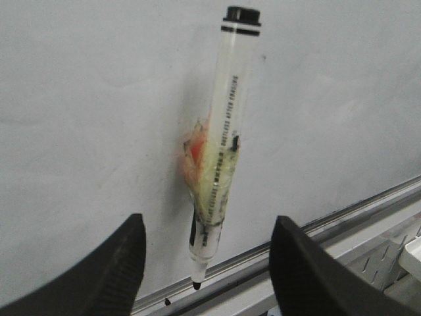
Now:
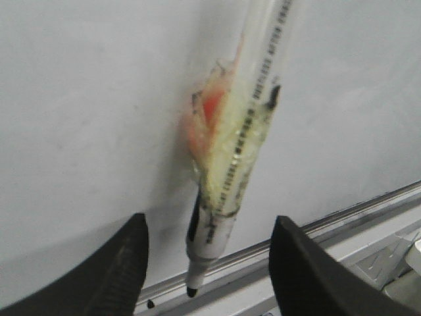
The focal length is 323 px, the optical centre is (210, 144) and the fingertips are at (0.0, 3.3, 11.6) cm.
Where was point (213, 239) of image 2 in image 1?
[207, 243]
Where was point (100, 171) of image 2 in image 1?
[125, 200]
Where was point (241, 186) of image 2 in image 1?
[221, 203]
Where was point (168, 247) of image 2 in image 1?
[178, 255]
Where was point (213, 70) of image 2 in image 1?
[196, 126]
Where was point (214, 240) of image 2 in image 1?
[208, 243]
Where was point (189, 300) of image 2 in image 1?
[198, 299]
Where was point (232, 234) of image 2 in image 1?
[221, 239]
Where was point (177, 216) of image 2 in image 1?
[182, 229]
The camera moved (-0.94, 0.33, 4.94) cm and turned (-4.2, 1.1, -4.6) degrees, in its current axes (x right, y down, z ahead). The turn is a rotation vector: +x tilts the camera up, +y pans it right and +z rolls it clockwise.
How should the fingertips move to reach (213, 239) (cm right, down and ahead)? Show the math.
Match in image 1: (207, 243)
Lens distortion: small
With the camera's turn undone = (207, 243) rotated by (4.2, -1.1, 4.6) degrees = (194, 217)
Disparity in y = 217 − 239 = -22 px
Pixels from centre = 217 − 144 = 73 px
Depth = (focal length × move down − pixels from centre × move ahead) / disparity = (323 × 0.33 − 73 × 4.94) / (-22) = (106.59 − 360.62) / (-22) = -254.03 / (-22) = 11.5 cm
Right of the camera = (x − centre x) × depth / focal length = (213 − 210) × 11.5 / 323 = 0.1 cm
Down from the camera = (y − centre y) × depth / focal length = (239 − 144) × 11.5 / 323 = 3.4 cm
Offset = (right, down, depth) − fingertips = (0.1, 3.4, 11.5) − (0.0, 3.3, 11.6) = (0.1, 0.1, -0.1) cm
Between the fingers? yes
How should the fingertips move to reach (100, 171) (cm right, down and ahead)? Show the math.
Match in image 1: (125, 200)
Lens distortion: small
With the camera's turn undone = (125, 200) rotated by (4.2, -1.1, 4.6) degrees = (116, 169)
Disparity in x = 116 − 100 = 16 px
Pixels from centre = 116 − 210 = -94 px
Depth = (focal length × move right − pixels from centre × move ahead) / disparity = (323 × (-0.94) − (-94) × 4.94) / 16 = (-303.62 − (-464.36)) / 16 = 160.74 / 16 = 10.0 cm
Right of the camera = (x − centre x) × depth / focal length = (100 − 210) × 10.0 / 323 = -3.4 cm
Down from the camera = (y − centre y) × depth / focal length = (171 − 144) × 10.0 / 323 = 0.8 cm
Offset = (right, down, depth) − fingertips = (-3.4, 0.8, 10.0) − (0.0, 3.3, 11.6) = (-3.4, -2.5, -1.6) cm
Between the fingers? no
